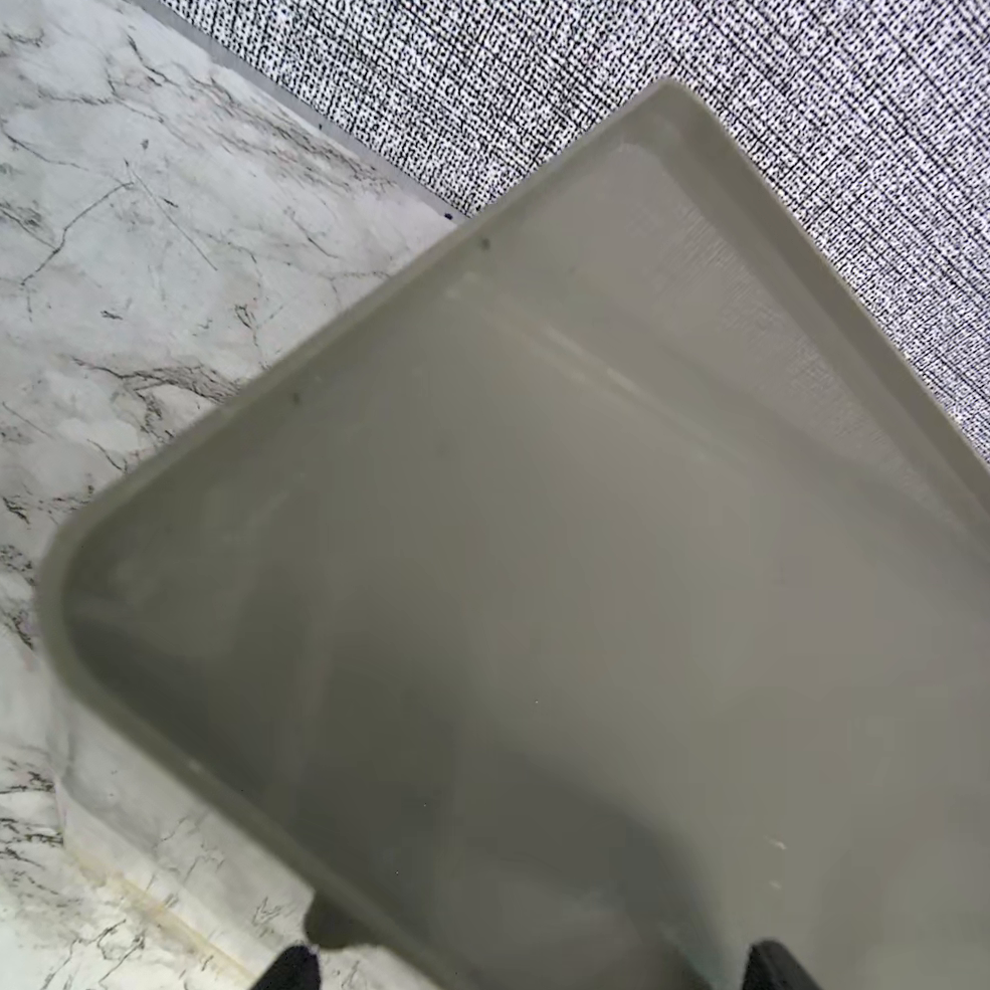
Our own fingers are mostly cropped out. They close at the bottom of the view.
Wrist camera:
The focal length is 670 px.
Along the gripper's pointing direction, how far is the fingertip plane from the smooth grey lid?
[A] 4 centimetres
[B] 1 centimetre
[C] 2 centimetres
[A] 4 centimetres
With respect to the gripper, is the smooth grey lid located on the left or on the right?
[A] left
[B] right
[B] right
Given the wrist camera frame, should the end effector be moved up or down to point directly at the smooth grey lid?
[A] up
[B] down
[A] up
